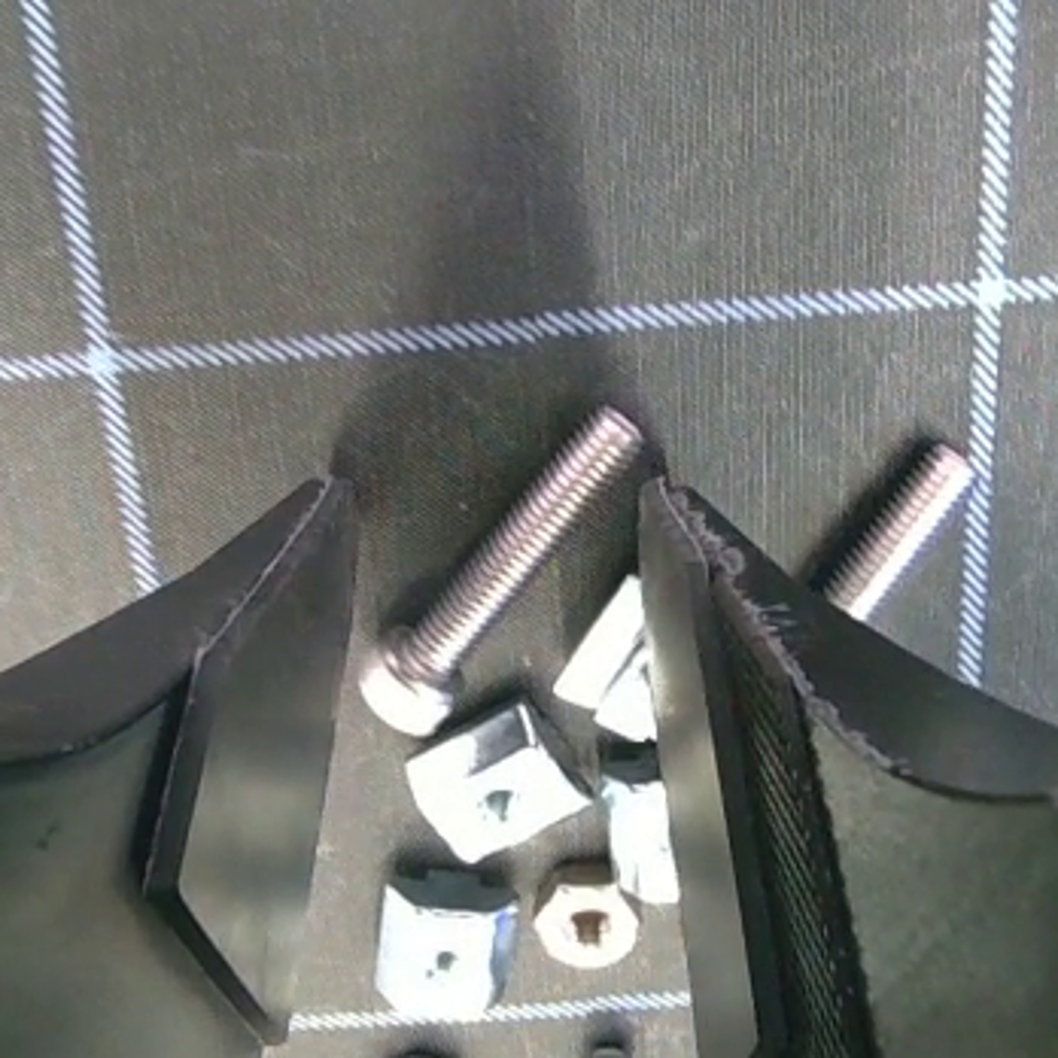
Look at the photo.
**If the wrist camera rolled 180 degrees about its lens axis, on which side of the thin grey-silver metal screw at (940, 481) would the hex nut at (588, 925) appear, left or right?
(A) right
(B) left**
A

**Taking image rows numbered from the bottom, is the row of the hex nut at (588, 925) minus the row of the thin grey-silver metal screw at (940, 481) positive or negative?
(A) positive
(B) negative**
B

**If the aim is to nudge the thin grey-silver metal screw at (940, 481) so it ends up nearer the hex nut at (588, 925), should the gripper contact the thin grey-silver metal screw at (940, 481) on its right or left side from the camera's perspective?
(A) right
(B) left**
A

